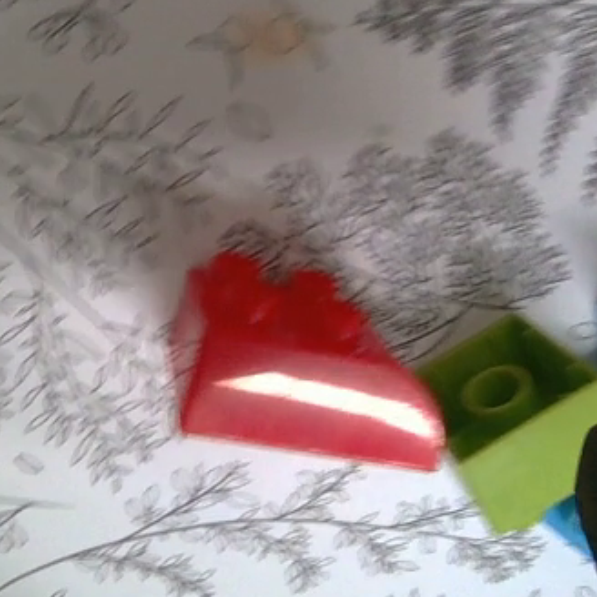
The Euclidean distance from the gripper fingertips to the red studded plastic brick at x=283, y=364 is 0.023 m.
